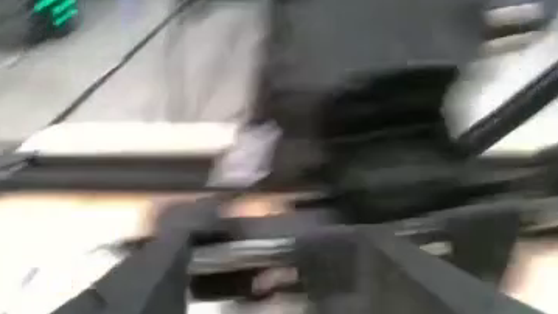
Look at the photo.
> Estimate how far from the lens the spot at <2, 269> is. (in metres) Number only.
0.444
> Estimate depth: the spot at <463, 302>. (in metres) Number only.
0.074
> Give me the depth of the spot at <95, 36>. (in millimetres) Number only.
4552
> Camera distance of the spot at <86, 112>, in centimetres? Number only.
298.3
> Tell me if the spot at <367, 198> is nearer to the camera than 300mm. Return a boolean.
True
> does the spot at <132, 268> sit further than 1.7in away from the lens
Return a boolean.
True
